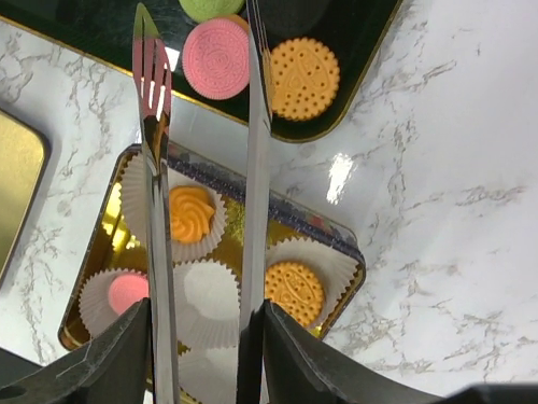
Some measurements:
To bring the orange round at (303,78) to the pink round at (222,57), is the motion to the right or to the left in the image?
Left

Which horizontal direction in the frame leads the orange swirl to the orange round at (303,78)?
Right

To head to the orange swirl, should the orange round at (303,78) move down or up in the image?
Down

